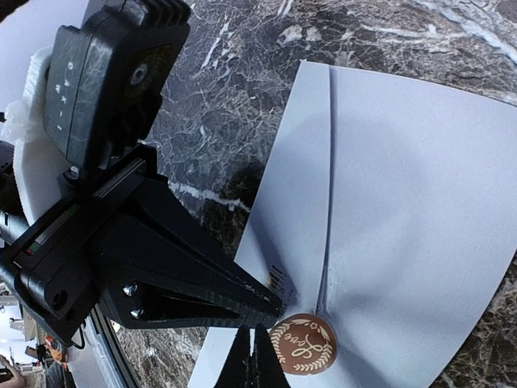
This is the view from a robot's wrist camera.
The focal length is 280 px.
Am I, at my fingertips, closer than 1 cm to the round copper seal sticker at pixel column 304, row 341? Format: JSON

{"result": false}

